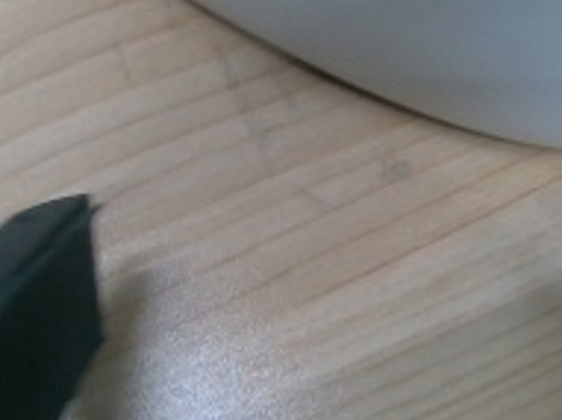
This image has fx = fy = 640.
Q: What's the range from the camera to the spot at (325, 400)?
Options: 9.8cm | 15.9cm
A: 9.8cm
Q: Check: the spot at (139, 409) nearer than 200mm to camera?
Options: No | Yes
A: Yes
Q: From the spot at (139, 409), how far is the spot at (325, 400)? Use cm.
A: 2.8cm.
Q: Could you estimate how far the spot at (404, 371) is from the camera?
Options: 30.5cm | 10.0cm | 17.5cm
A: 10.0cm
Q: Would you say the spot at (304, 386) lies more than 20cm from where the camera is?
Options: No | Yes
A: No
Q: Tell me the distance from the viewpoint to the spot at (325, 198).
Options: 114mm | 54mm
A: 114mm
